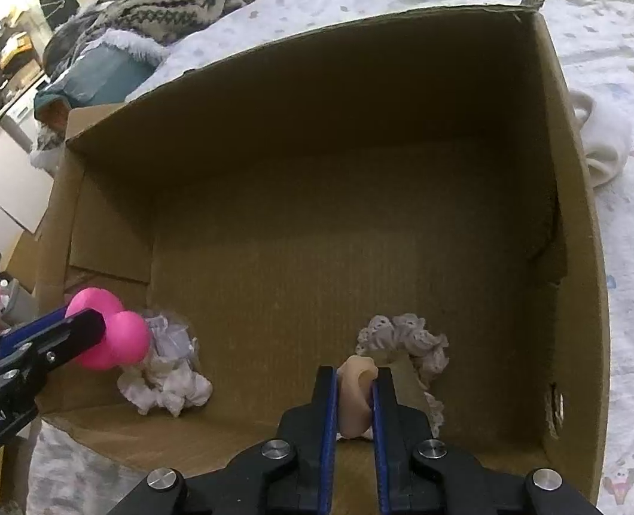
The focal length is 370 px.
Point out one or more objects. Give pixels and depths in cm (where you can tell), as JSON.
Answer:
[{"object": "open cardboard box", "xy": [581, 207], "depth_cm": 8.8}, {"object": "pale scrunchie", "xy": [168, 380], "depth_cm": 21.3}, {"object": "white cloth", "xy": [608, 147], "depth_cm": 16.7}, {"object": "grey lace scrunchie", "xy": [408, 341]}]

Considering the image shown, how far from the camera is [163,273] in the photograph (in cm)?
27.4

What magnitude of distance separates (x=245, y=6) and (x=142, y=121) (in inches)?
28.13

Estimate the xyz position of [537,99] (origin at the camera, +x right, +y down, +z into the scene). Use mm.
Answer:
(86, -66, 119)

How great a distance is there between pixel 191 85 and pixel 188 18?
2.109 feet

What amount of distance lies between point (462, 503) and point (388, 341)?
127mm

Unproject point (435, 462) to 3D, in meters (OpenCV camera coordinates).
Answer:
(0.025, 0.044, 0.067)

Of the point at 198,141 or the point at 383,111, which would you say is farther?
the point at 198,141

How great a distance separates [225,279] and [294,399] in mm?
94

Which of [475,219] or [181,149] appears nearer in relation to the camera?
[475,219]

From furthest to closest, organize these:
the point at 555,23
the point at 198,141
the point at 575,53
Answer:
1. the point at 555,23
2. the point at 575,53
3. the point at 198,141

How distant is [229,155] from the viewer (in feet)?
0.779

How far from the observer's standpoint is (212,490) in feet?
0.212

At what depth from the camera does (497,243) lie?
18.4cm

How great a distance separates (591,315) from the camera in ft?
0.274

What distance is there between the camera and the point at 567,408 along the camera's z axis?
10.1 centimetres

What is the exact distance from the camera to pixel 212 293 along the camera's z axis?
25.0 cm

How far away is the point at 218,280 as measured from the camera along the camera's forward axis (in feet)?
0.819
